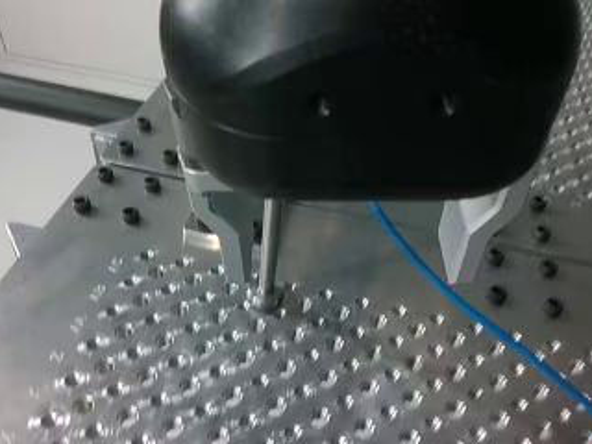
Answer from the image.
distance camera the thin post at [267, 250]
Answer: ~267mm
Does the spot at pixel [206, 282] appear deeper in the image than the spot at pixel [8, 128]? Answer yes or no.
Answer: no
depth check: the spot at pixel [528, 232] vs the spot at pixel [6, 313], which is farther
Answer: the spot at pixel [528, 232]
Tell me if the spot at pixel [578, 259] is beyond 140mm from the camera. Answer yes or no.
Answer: yes
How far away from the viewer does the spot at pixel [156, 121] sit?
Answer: ~407mm
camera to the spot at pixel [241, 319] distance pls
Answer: ~283mm
